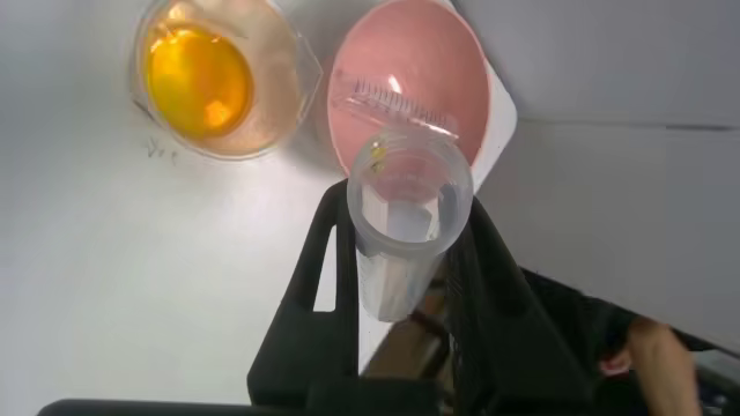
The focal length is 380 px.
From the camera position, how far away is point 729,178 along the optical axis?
336 mm

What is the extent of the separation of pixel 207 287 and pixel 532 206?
49.4cm

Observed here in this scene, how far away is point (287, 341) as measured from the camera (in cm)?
7.4

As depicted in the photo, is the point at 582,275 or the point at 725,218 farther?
the point at 582,275

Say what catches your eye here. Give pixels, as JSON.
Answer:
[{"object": "empty clear test tube", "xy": [407, 236]}]

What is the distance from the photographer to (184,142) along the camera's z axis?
263 millimetres

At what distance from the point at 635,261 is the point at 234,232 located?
551mm

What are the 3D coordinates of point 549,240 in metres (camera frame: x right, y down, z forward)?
(0.318, 0.050, 0.652)

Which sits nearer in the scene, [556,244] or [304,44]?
[304,44]

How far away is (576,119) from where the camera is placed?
15.77 inches

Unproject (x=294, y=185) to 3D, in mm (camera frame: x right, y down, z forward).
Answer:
(-61, -22, 315)

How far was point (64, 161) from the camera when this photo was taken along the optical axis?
230mm

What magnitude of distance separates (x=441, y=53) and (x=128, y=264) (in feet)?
0.940

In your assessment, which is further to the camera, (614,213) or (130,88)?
(614,213)

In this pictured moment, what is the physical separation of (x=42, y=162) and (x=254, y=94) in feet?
0.454

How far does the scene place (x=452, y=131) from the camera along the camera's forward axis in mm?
332

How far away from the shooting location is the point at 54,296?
0.243m

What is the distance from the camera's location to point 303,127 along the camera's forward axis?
0.308m
